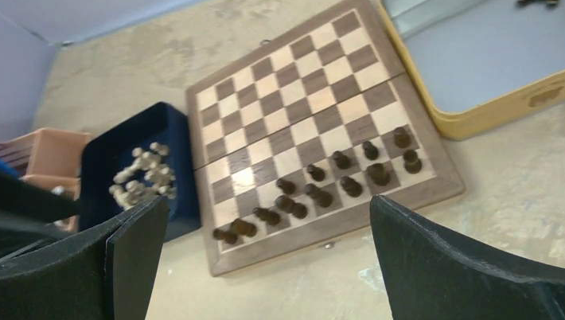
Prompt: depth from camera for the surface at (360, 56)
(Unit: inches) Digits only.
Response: 16.3

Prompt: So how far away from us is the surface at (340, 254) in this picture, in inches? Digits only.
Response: 14.6

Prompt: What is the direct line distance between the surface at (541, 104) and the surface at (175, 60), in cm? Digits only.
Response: 52.6

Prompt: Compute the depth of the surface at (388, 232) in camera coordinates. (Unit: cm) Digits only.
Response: 12.7

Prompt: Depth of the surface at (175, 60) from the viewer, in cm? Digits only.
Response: 60.4

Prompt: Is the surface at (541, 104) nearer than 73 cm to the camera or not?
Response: yes

